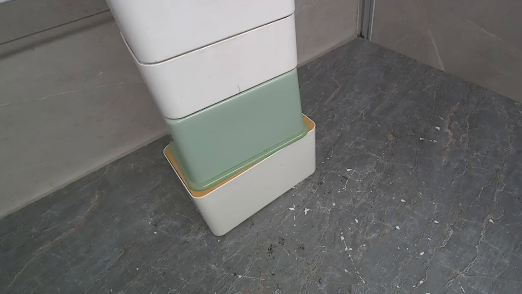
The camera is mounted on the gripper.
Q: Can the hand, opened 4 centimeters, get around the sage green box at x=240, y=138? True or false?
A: False
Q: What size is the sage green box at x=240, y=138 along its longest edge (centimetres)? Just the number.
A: 17.6
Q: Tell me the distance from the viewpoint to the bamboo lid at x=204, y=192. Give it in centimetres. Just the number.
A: 37.4
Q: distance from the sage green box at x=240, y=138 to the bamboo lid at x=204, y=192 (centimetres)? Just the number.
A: 8.3
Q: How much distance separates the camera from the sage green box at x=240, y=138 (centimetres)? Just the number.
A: 37.0
